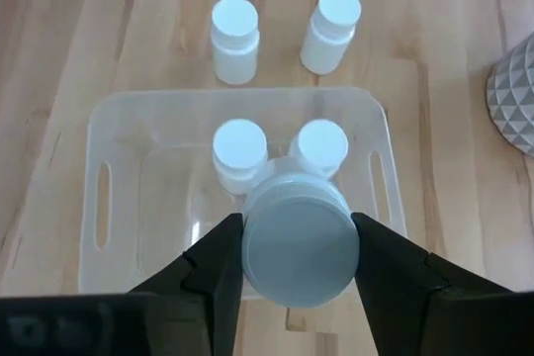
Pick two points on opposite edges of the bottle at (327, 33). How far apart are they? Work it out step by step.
Real size ≈ 3.9 cm
Endpoints: (307, 27), (350, 41)
Size in the image = √((350 − 307)² + (41 − 27)²) = 45 px
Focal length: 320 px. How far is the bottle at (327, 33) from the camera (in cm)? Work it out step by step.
Depth = focal length × real size / size in the image = 320 × 3.9 / 45 = 27.7 cm
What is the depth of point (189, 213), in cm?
27.3
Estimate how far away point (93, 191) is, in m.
0.20
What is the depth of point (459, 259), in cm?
28.8
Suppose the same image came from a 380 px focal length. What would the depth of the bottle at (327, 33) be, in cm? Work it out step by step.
Depth = focal length × real size / size in the image = 380 × 3.9 / 45 = 32.9 cm
